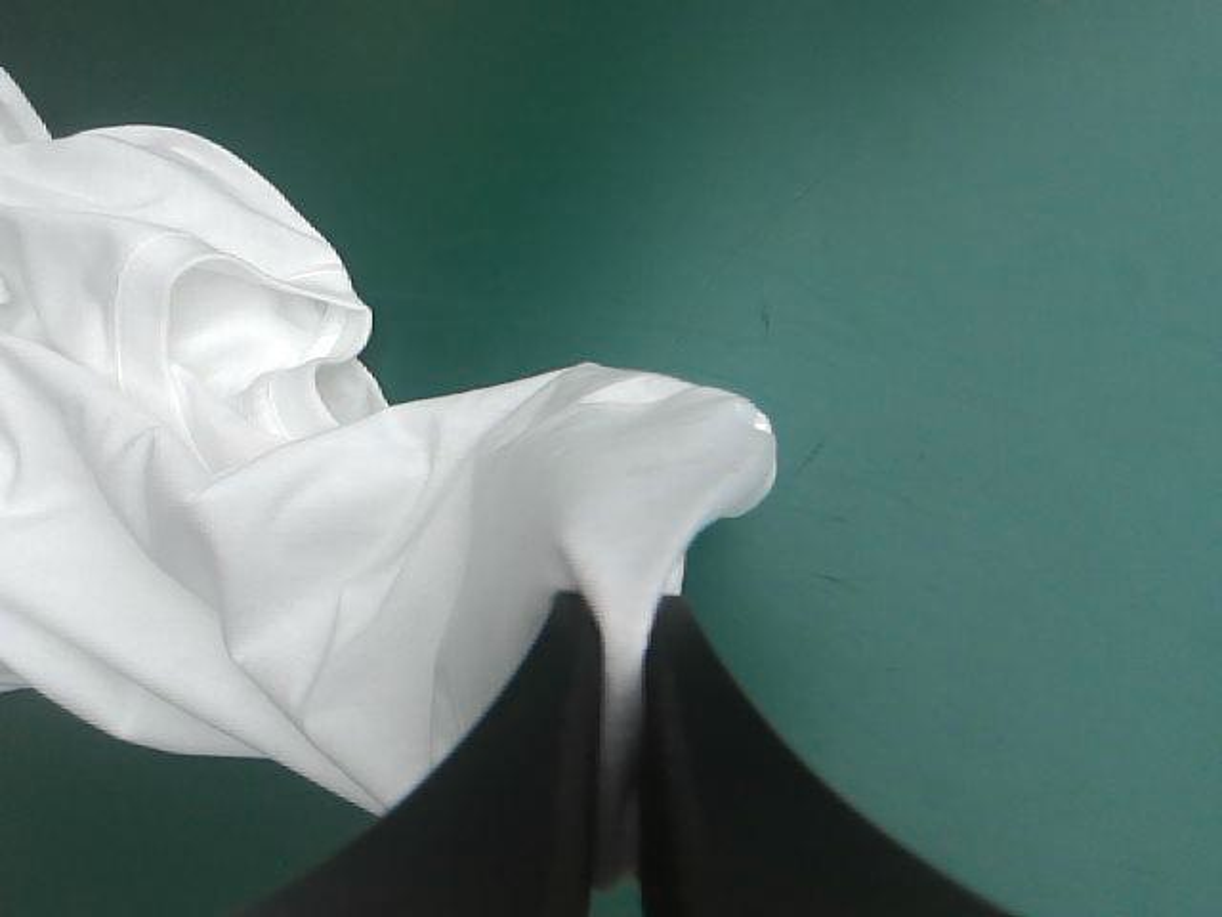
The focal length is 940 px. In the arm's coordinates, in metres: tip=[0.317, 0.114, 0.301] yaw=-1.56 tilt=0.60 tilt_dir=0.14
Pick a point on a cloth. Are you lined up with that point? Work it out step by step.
Cloth: pixel (277, 564)
Spot straight below the gripper: (660, 645)
Offset right in the image: about -0.107 m
Offset up in the image: about 0.021 m
Image right, in the arm's axes = (cos(yaw), sin(yaw)) = (cos(-1.56), sin(-1.56)) = (0.011, -1.000)
Image up, in the arm's axes = (-sin(yaw), cos(yaw)) = (1.000, 0.011)
Move = offset right * image right + offset up * image up = -0.107 * (0.011, -1.000) + 0.021 * (1.000, 0.011) = (0.020, 0.107) m
New position = tip + move = (0.317, 0.114) + (0.020, 0.107) = (0.337, 0.221) m
Distance to move = sqrt(0.020^2 + 0.107^2) = 0.109 m
Lined up (within 0.02 m)? 0.109 >= 0.02, so no
